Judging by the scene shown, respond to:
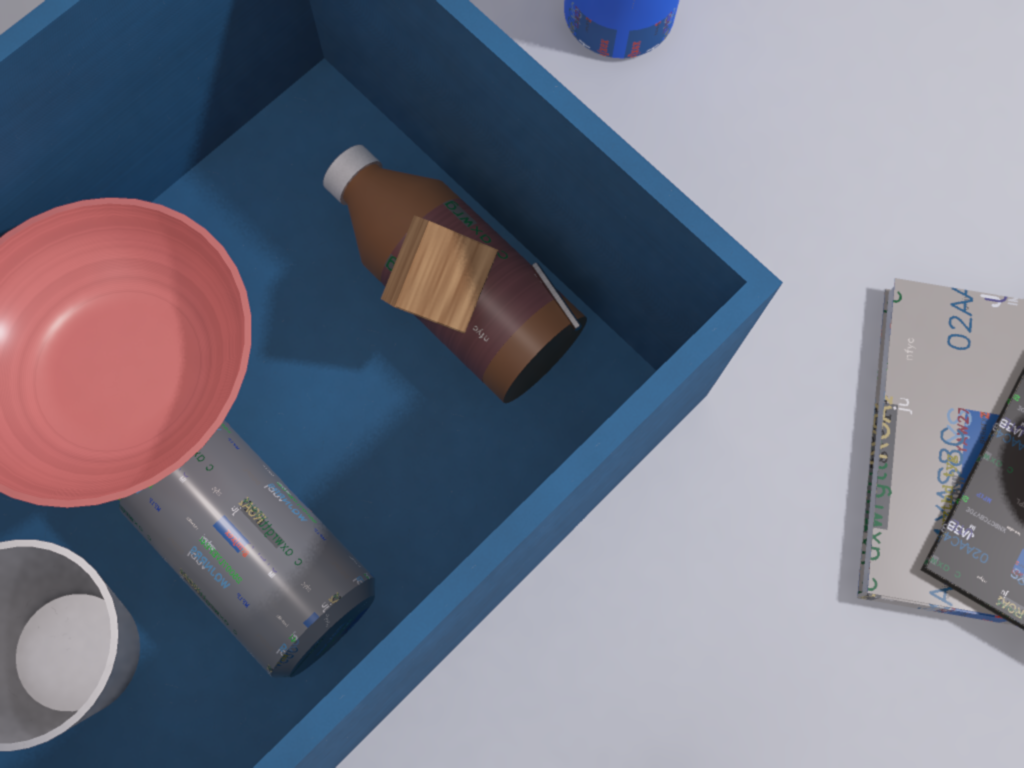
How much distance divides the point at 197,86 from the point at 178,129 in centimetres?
2.8

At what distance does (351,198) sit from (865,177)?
0.29 meters

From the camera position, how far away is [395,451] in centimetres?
61.0

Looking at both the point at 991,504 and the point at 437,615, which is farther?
the point at 991,504

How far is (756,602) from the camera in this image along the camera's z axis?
23.40 inches

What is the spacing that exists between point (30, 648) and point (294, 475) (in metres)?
0.15

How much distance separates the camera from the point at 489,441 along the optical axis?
61.2 cm

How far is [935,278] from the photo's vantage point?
64.4cm

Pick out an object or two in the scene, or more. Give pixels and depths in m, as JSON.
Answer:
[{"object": "bottle", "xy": [511, 293], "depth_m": 0.571}, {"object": "block", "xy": [439, 274], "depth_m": 0.547}]

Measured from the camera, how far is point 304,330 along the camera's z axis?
2.056 feet

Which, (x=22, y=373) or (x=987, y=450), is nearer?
(x=22, y=373)

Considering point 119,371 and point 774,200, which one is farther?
point 774,200

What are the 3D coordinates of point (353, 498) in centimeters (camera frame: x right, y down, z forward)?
(-8.2, 5.9, 60.2)

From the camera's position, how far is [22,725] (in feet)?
1.73

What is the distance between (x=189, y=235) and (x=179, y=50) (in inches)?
3.75

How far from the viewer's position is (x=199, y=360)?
21.69 inches

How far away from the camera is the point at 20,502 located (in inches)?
23.59

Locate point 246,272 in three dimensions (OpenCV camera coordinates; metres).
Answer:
(-0.144, -0.060, 0.635)
